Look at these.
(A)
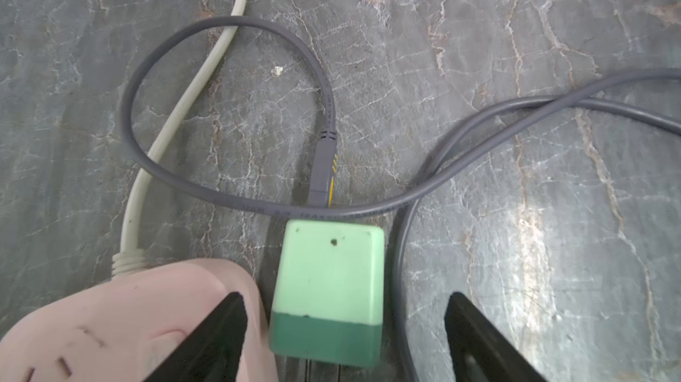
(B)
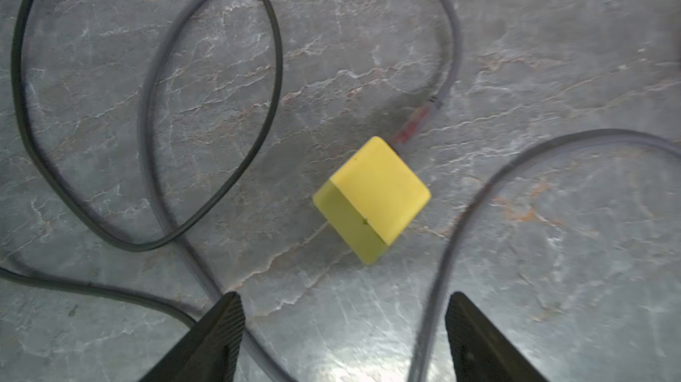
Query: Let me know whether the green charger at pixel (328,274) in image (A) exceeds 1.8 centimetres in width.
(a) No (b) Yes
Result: b
